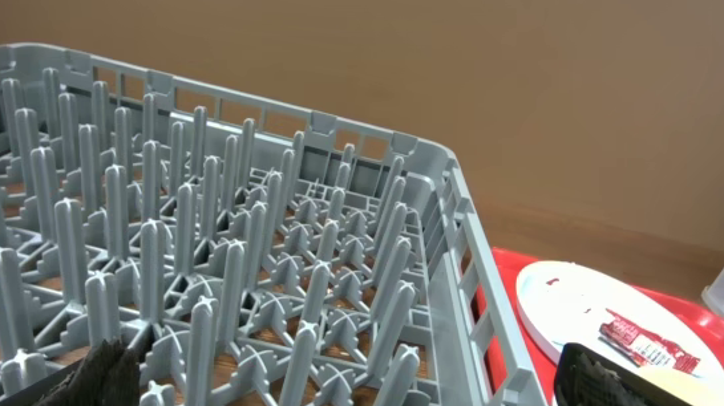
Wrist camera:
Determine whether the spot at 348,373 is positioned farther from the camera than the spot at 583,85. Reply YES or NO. NO
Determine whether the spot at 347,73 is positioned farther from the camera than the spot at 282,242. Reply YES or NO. YES
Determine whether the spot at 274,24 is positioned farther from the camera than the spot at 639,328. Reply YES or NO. YES
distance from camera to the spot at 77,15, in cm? 53.4
